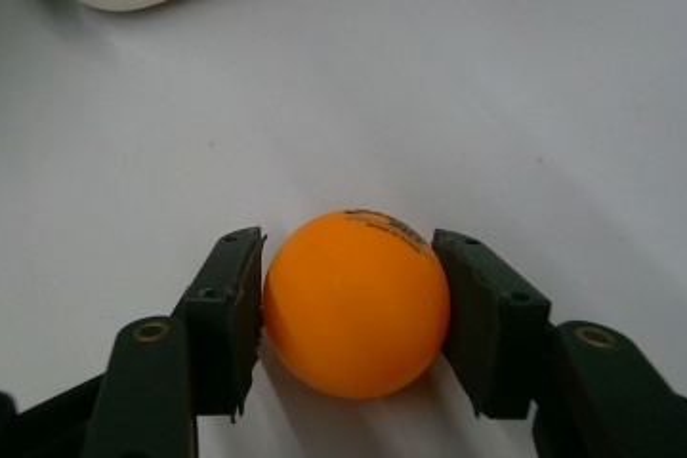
[request] Width across the orange ball, please.
[reply] approximately 3.4 centimetres
[request] camera to the orange ball distance pls
[reply] approximately 6.8 centimetres
